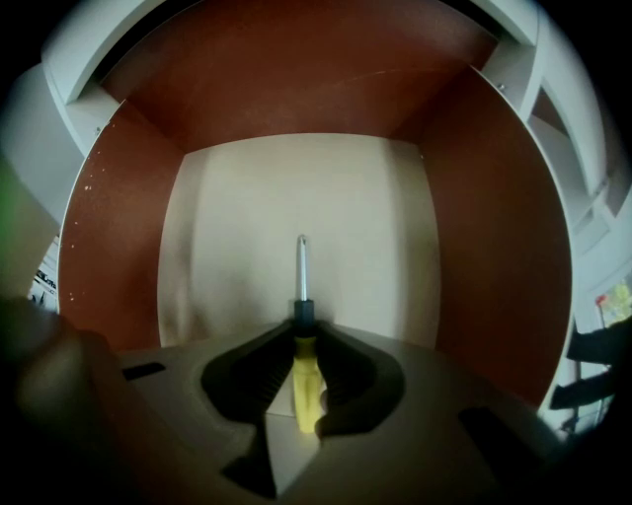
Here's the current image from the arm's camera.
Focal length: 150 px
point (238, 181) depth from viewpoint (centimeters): 12.6
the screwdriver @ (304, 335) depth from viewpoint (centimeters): 10.4
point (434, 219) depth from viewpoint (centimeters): 10.8
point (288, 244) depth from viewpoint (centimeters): 11.6
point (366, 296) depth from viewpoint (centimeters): 10.8
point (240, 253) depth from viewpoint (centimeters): 11.8
